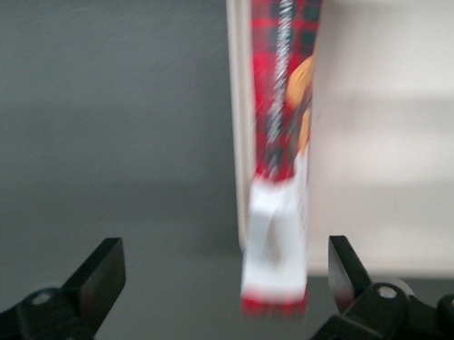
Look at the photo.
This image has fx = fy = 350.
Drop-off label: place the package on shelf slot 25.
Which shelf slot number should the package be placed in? The package should be placed in shelf slot 25.
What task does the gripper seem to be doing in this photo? It seems to be picking up or placing a slim package at the edge of a pale container.
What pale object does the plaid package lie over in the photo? The plaid package lies over the edge of a cream-coloured tray or bin.
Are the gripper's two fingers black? Yes, both gripper fingers are black.
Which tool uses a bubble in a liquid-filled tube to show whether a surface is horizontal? A spirit level
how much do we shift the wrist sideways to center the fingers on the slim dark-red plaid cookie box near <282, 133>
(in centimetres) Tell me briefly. Estimate: 3.0 cm right.
